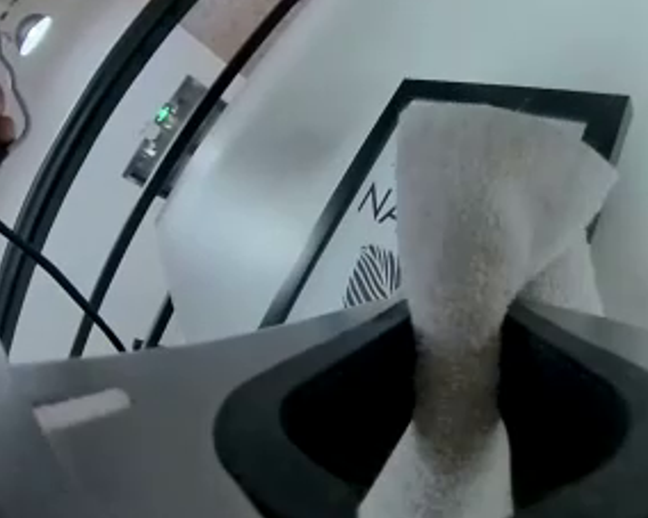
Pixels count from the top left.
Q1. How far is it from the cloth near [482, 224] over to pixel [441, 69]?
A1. Just about 16.3 centimetres.

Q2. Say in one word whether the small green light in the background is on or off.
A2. On

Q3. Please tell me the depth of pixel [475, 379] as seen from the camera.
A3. 10.3 centimetres, roughly.

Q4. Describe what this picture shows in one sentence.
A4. A pale cloth hangs in front of a black-framed picture, above a grey surface with dark openings, with black cables or tubes and a device with a green light on the left.

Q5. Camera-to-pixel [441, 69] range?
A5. Close to 20.0 centimetres.

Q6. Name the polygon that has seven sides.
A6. A heptagon

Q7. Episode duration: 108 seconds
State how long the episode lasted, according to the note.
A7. 108 seconds

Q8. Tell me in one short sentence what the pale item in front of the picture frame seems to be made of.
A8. It seems to be made of soft, fuzzy fabric.

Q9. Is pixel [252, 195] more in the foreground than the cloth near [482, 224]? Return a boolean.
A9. False

